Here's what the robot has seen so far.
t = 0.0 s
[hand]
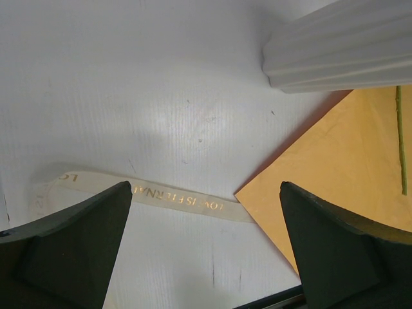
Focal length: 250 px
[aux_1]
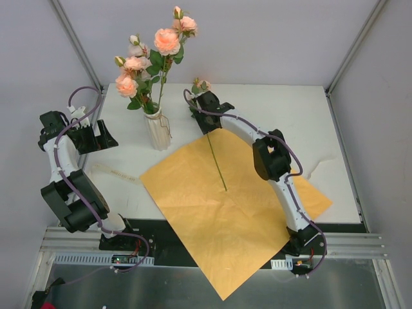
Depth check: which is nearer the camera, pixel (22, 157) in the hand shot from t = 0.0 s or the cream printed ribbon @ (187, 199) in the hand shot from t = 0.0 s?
pixel (22, 157) in the hand shot from t = 0.0 s
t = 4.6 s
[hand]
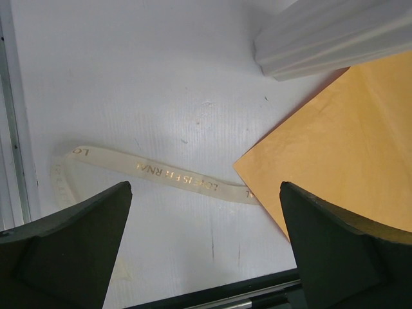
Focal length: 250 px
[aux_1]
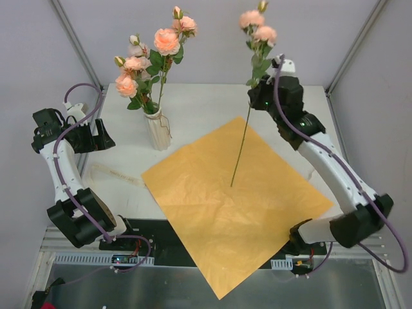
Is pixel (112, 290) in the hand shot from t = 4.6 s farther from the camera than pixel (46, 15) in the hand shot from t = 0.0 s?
yes
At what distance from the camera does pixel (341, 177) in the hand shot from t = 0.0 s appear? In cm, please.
37.3 cm
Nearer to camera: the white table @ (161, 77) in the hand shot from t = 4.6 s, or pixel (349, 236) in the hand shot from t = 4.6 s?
pixel (349, 236) in the hand shot from t = 4.6 s
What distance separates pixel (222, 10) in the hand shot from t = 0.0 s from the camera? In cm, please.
26.8 cm
